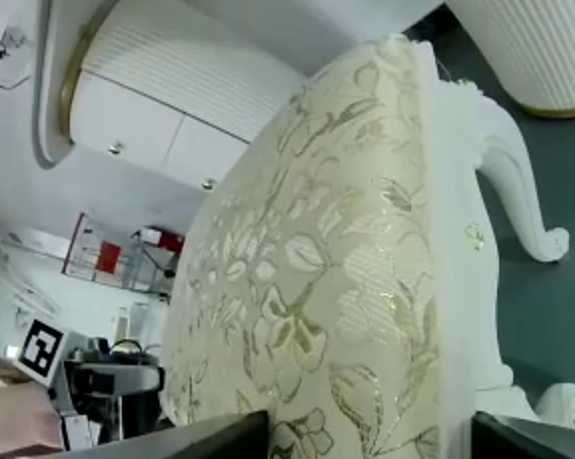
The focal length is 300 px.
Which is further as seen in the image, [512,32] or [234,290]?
[512,32]

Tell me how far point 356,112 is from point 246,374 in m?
0.111

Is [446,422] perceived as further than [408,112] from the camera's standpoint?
No

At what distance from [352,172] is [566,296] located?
12.77 inches

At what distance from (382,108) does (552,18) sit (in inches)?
14.76

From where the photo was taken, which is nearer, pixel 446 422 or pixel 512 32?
pixel 446 422

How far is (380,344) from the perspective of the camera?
3.05 inches

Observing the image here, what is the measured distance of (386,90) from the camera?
11.4 centimetres

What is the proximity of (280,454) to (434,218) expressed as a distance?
3.78 inches

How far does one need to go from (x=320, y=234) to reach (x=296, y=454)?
0.075 metres

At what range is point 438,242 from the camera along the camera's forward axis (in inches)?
3.40

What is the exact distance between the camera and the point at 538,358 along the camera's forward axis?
0.775 feet

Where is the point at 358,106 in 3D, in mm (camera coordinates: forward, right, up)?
(117, 27, 50)

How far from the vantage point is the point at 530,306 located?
0.269 metres

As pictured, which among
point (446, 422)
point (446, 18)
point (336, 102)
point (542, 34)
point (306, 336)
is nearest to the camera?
point (446, 422)

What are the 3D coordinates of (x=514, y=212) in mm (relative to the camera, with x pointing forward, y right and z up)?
(223, 201, 22)

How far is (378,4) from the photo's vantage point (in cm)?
69.9

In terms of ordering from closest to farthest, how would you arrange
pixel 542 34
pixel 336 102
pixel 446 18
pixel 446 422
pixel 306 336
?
pixel 446 422
pixel 306 336
pixel 336 102
pixel 542 34
pixel 446 18

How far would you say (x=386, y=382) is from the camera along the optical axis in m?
0.072

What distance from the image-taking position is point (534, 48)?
29.7 cm

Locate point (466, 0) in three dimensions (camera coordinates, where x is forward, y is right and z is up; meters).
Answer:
(0.309, 0.211, 0.314)

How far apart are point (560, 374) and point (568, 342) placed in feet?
0.121

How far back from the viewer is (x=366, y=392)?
7.4cm
